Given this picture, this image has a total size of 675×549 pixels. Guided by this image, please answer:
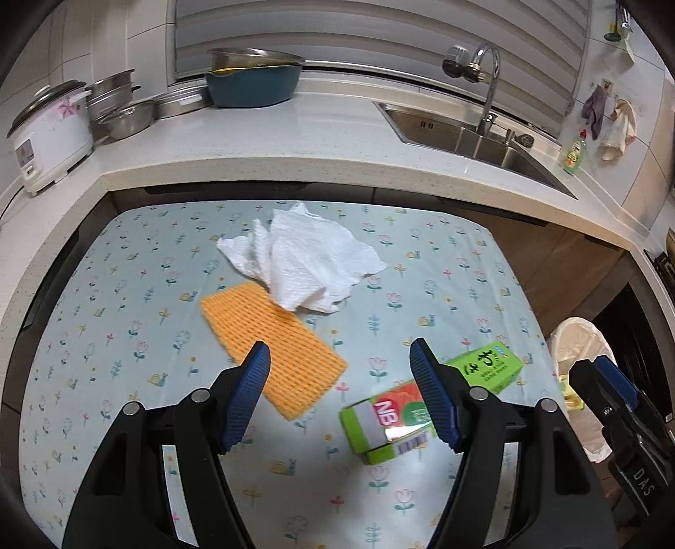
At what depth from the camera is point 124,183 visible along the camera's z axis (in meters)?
0.32

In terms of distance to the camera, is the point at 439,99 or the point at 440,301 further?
the point at 439,99

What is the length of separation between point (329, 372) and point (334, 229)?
19.0 cm

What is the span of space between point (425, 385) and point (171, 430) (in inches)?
3.78

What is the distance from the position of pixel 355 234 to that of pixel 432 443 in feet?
0.85

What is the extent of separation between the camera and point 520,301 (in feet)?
0.93

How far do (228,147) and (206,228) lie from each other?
139 mm

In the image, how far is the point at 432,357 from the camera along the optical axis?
0.323 feet

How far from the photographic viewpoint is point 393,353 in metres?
0.23

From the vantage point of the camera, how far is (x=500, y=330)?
252 millimetres

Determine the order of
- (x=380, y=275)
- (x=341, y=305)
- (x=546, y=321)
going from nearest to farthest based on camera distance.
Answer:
(x=341, y=305) → (x=380, y=275) → (x=546, y=321)

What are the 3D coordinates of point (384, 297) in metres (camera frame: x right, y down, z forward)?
(0.049, 0.024, 0.271)

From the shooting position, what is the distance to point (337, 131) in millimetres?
430

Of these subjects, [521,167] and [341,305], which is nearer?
[341,305]

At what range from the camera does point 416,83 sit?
2.350ft

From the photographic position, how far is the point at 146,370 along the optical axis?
0.18 m

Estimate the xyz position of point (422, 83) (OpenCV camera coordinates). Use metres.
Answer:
(0.305, -0.684, 0.714)

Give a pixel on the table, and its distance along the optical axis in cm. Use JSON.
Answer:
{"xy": [127, 296], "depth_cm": 23.6}
